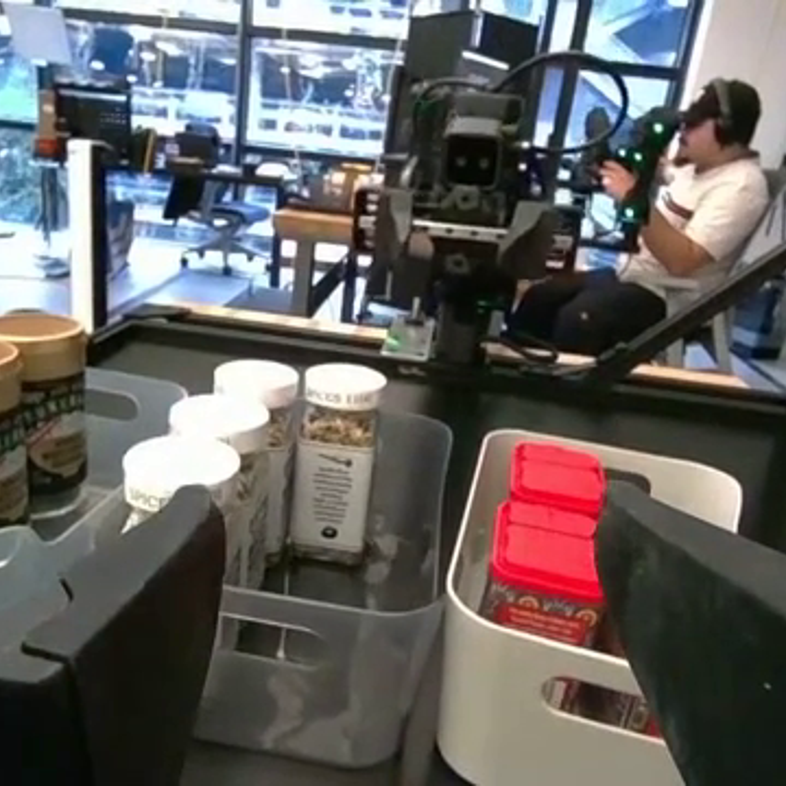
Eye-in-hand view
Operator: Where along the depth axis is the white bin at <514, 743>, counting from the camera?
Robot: It's about 0.271 m away.
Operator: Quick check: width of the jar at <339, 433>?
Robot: Just about 0.041 m.
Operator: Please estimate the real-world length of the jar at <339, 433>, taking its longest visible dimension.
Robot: It measures roughly 0.113 m.
